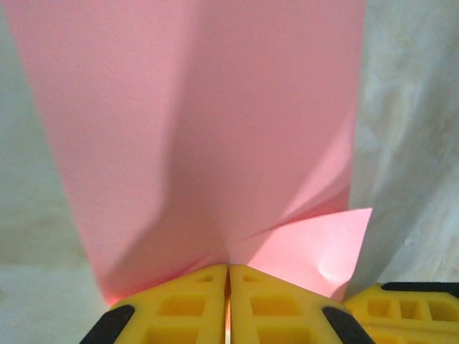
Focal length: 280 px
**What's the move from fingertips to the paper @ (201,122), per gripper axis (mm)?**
7 mm to the left / 51 mm up / 5 mm forward.

